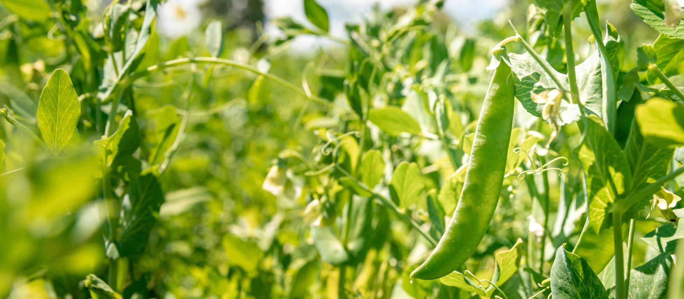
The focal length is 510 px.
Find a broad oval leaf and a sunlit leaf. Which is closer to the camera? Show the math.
Broad oval leaf: at (58, 111), depth ≈ 25.4 cm
Sunlit leaf: at (406, 184), depth ≈ 31.6 cm
Compare the depths: 25.4 < 31.6
Closer: broad oval leaf
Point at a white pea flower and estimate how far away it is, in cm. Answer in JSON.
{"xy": [550, 109], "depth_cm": 20.9}
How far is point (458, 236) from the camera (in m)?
0.234
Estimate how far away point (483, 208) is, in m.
0.233
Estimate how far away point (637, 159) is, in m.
0.217
